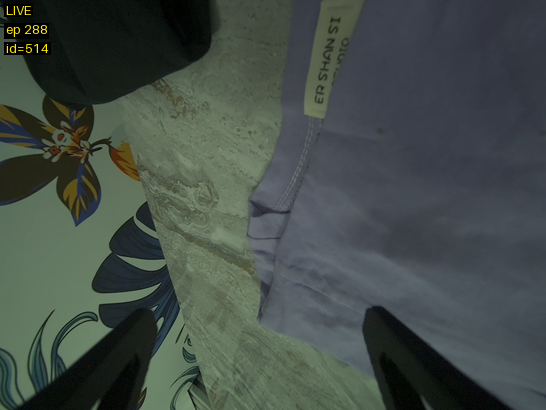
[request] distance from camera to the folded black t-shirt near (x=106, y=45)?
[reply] 12.5 cm
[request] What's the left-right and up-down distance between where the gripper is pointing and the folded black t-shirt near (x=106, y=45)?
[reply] left: 8.4 cm; up: 9.8 cm
